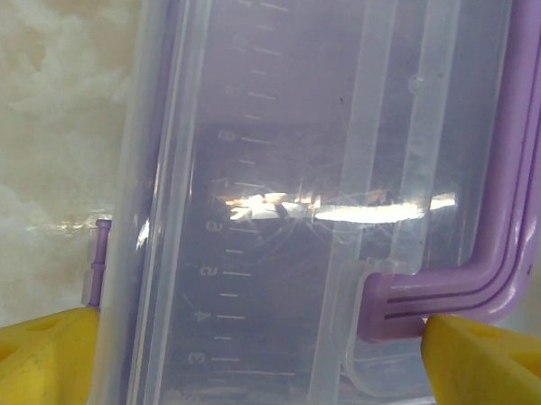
distant one of pixel (440, 294), pixel (112, 91) ... Pixel (112, 91).
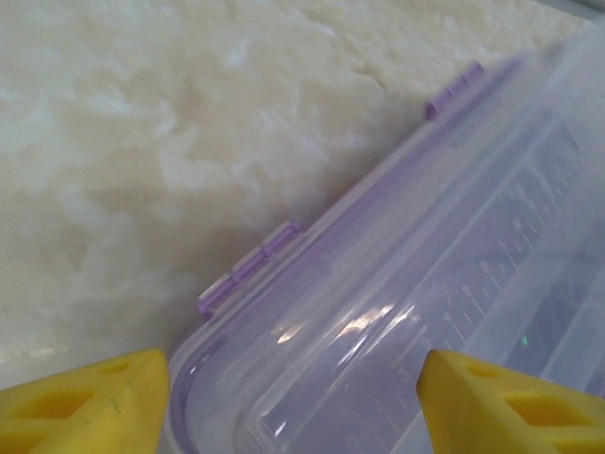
distant one of pixel (54, 371), pixel (75, 18) ... Pixel (75, 18).
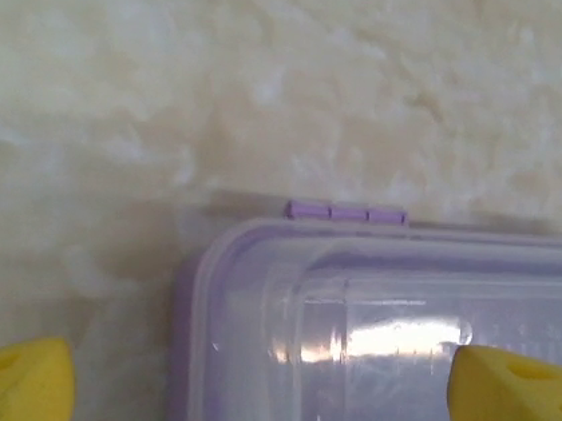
distant one of pixel (40, 282), pixel (250, 111) ... Pixel (250, 111).
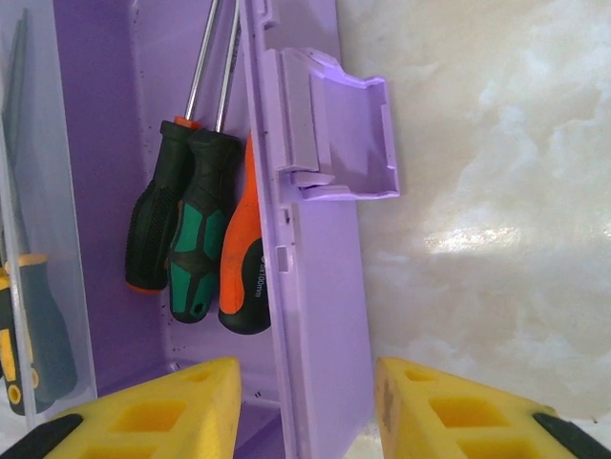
distant one of pixel (234, 25), pixel (452, 197) ... Pixel (234, 25).
